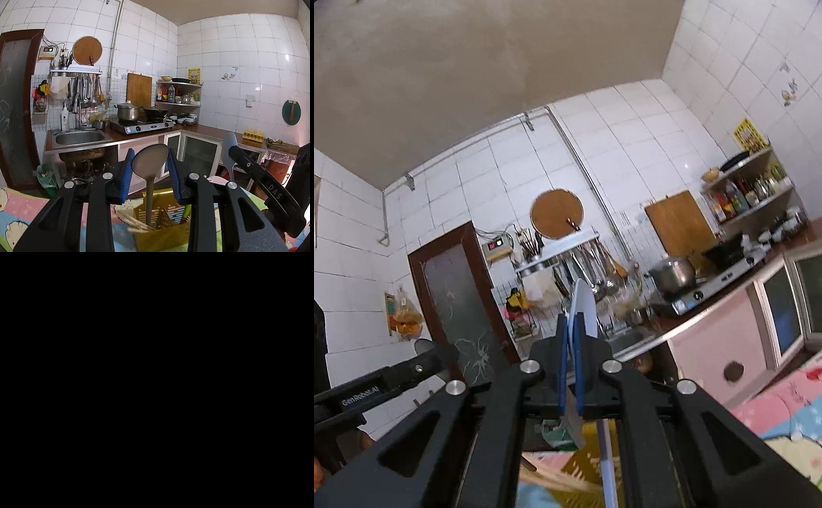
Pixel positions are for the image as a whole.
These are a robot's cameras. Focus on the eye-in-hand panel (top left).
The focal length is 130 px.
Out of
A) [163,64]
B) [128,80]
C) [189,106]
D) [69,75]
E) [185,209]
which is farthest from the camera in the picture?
[189,106]

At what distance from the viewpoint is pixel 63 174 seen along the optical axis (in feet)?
3.87

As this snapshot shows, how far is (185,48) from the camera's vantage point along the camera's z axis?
6.808 ft

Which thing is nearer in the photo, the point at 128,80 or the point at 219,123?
the point at 128,80

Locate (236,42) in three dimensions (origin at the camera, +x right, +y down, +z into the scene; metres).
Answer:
(1.282, -1.259, 1.390)

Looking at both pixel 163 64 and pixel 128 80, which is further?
pixel 163 64

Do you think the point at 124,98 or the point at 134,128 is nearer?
the point at 134,128

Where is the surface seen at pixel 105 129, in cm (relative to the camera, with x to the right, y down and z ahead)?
(-53.7, 4.3, 133.2)

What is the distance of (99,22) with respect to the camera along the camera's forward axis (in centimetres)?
111.3

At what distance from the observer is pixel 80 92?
115.2 cm

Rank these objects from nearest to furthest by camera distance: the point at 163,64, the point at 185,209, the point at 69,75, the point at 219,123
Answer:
the point at 185,209
the point at 69,75
the point at 219,123
the point at 163,64

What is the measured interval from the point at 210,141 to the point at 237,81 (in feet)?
3.34

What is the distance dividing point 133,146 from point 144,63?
1249 mm

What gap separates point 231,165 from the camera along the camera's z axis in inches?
6.31

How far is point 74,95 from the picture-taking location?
3.705 ft

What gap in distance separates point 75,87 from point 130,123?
27.90 inches

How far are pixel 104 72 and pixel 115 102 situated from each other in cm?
39.9

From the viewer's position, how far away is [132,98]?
170.8cm

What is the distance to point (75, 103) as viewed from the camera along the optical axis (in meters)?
0.96

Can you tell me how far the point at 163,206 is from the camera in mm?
269

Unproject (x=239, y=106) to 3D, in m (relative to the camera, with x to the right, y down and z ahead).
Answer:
(1.223, -0.265, 1.573)

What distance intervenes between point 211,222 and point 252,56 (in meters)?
2.13

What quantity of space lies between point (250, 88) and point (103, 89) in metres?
1.97
